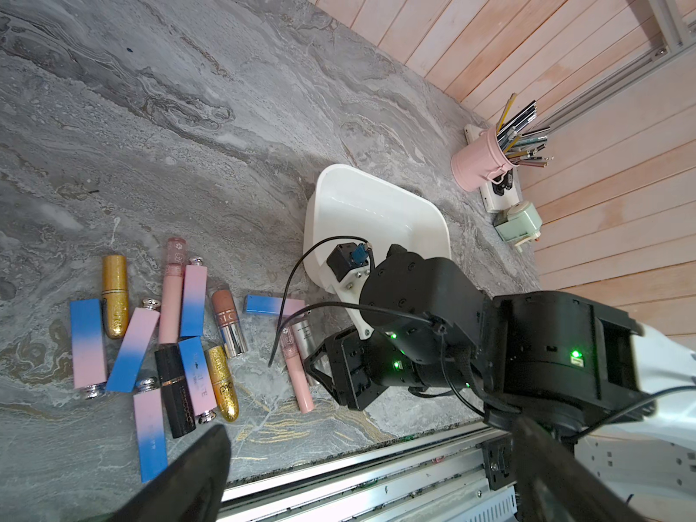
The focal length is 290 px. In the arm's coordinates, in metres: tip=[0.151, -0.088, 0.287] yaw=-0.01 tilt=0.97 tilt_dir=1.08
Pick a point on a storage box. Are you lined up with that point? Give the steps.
Storage box: pixel (376, 212)
Spot straight below the gripper: (229, 397)
Gap right in the image ≈ 0.186 m
Gap up in the image ≈ 0.259 m
Image right, in the arm's axes = (cos(yaw), sin(yaw)) = (cos(-0.01), sin(-0.01)) = (1.000, -0.010)
Image up, in the arm's axes = (-sin(yaw), cos(yaw)) = (0.010, 1.000)
Move = gap right × image right + gap up × image up = 0.186 × (1.000, -0.010) + 0.259 × (0.010, 1.000) = (0.189, 0.257) m
Goal = tip + move = (0.151, -0.088) + (0.189, 0.257) = (0.340, 0.169) m
Distance to move = √(0.189² + 0.257²) = 0.319 m
Lined up (within 0.02 m)? 0.319 ≥ 0.02, so no
